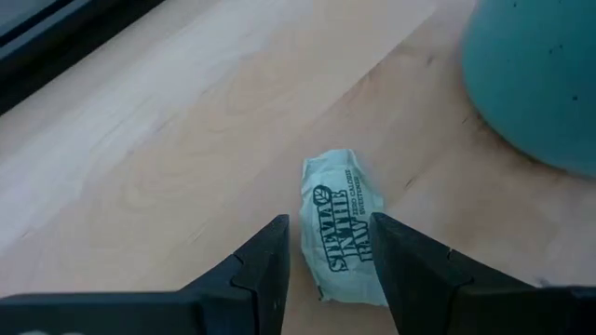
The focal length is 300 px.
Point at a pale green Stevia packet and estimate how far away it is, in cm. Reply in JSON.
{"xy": [340, 199], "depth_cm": 9.9}
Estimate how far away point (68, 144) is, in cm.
12.1
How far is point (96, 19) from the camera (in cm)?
14.2
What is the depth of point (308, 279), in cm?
10.0
